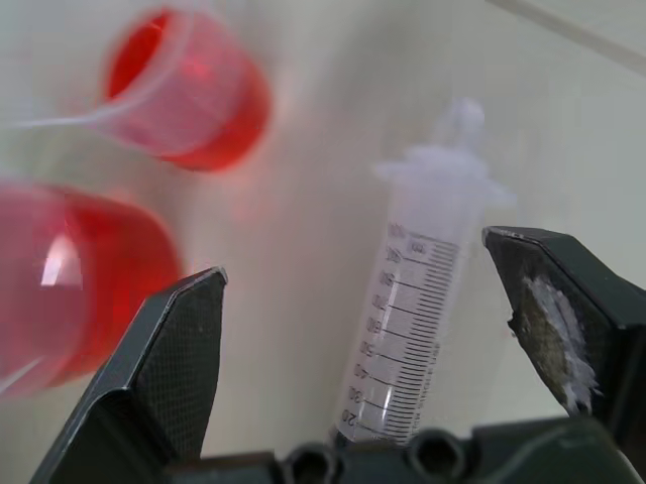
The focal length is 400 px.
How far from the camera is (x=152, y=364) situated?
64mm

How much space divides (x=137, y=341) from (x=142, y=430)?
1.4 centimetres

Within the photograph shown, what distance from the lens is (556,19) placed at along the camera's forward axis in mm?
157

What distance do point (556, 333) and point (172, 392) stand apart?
6.9 cm

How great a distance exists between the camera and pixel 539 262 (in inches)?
2.96

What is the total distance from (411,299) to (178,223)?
11.1 cm

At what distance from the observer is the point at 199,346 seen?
0.081 metres

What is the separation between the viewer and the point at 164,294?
80 millimetres

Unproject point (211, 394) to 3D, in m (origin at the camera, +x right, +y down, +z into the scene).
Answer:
(-0.022, 0.033, 0.083)

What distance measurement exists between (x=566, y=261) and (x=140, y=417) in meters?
0.076

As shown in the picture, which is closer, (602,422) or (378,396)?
(602,422)

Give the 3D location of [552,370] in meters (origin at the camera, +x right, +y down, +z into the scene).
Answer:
(0.044, 0.024, 0.074)

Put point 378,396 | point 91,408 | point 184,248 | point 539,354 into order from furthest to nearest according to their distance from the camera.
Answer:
1. point 184,248
2. point 378,396
3. point 539,354
4. point 91,408

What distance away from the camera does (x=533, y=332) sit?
0.079 meters

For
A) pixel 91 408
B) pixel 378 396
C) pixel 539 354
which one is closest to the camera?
pixel 91 408

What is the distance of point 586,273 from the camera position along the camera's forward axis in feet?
0.219

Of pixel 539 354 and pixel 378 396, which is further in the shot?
pixel 378 396

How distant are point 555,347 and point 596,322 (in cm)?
1.3

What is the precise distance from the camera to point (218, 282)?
0.324 feet

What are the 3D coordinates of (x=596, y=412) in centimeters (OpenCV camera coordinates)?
(4.4, 2.8, 6.2)

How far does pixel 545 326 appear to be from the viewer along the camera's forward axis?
7.4cm

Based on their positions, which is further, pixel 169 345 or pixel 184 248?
pixel 184 248

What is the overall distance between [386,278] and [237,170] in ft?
0.277
